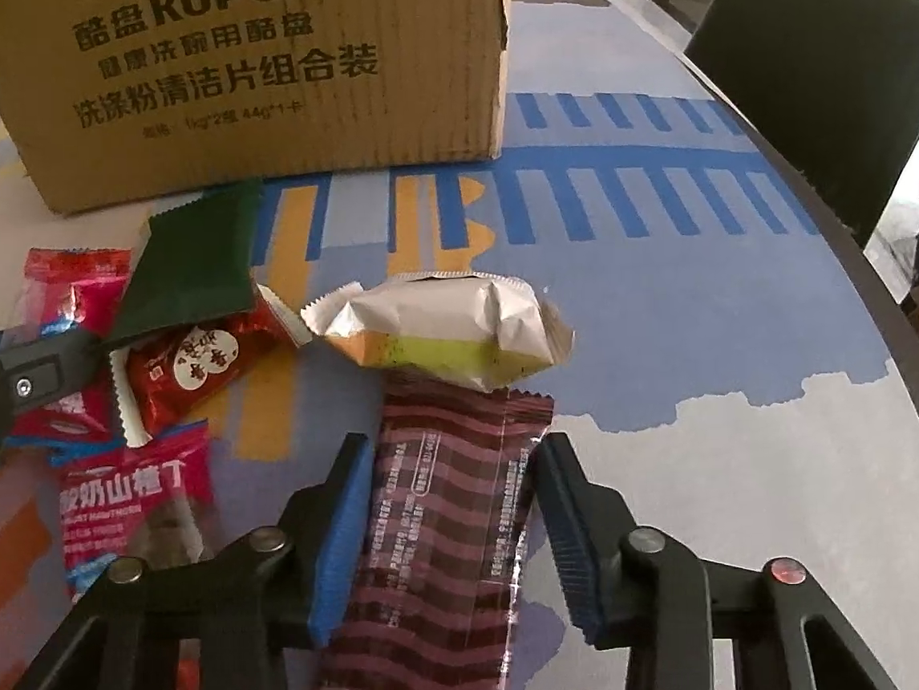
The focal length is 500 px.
<question>If I push the small green snack at (196, 258) from its right side, will it move away from the centre or toward the centre of the photo?</question>
<answer>away from the centre</answer>
<question>Which direction, left or right as seen by the camera, moves the beige wrapper at (477, 330) horizontally farther from the small green snack at (196, 258)?</question>
<answer>right</answer>
